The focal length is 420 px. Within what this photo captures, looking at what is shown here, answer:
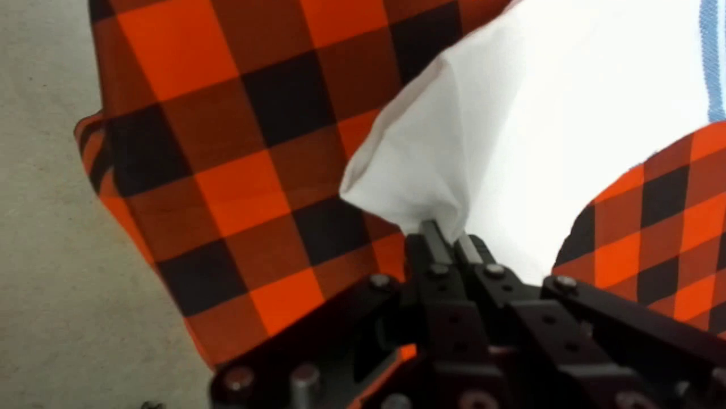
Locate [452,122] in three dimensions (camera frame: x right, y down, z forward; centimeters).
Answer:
(3.5, -3.3, 16.5)

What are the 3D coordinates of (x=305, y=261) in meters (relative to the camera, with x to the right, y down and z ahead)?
(-0.035, 0.035, 0.254)

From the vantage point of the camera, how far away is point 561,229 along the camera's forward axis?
0.201m

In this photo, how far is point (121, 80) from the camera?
196mm

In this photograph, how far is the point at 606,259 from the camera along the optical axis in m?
0.319

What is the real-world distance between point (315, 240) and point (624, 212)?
0.750 ft

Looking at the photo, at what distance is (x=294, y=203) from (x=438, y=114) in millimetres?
107

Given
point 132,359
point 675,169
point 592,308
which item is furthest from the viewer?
point 132,359

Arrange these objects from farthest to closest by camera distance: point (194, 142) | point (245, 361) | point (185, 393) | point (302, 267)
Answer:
point (185, 393), point (302, 267), point (194, 142), point (245, 361)

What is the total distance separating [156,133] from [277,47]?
0.242ft

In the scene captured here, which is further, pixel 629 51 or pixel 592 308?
pixel 629 51

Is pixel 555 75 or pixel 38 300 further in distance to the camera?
pixel 38 300

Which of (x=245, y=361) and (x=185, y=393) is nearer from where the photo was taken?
(x=245, y=361)

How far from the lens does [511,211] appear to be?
7.30 inches

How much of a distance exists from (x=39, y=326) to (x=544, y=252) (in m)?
1.189

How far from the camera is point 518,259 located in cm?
19.1

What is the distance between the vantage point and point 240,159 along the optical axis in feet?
0.728

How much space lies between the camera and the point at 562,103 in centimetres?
19.1

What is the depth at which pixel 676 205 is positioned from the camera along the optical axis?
1.040 feet

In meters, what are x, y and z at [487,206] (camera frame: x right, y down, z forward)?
(0.054, 0.001, 0.179)

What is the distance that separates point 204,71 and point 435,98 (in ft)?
0.377

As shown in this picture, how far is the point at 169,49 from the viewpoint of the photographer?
0.195 metres

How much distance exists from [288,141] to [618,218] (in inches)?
9.69
